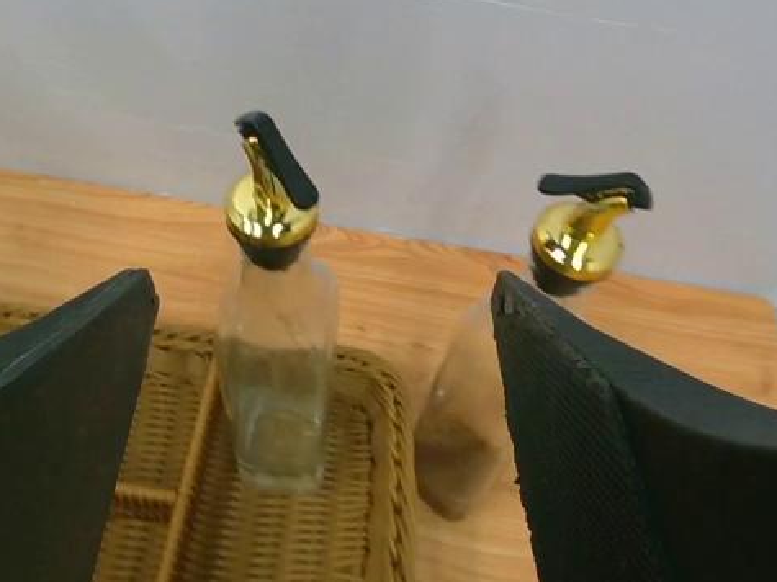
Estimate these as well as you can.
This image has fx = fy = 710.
The gripper needs to line up with the wicker tray located at [203, 535]; what side-to-side move does that take (cm)? Count right as positive. Answer: -7.9
Distance the end effector must still advance to draw level with the wicker tray located at [203, 535] (cm)? Answer: 3.6
